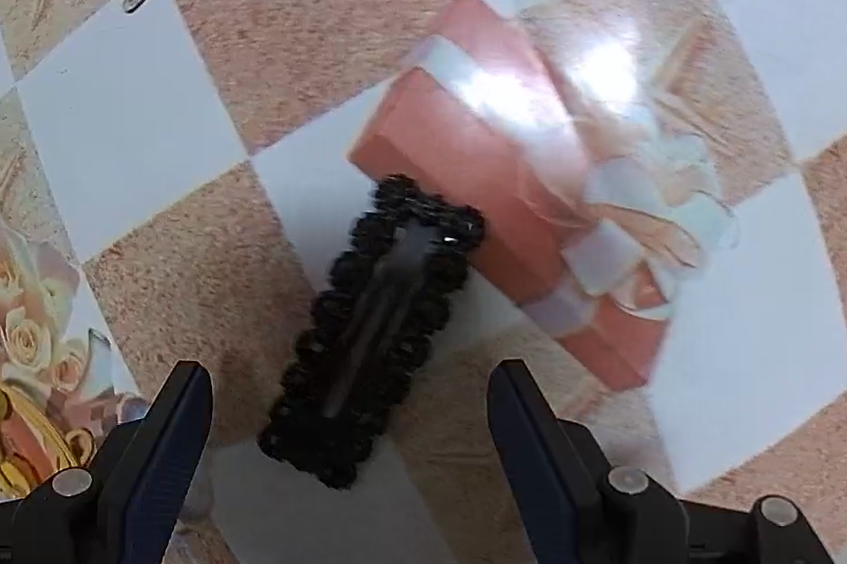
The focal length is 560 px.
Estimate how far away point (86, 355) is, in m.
0.154
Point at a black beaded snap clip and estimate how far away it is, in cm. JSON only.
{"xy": [385, 307], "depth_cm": 12.6}
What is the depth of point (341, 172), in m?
0.134
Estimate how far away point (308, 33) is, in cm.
13.3
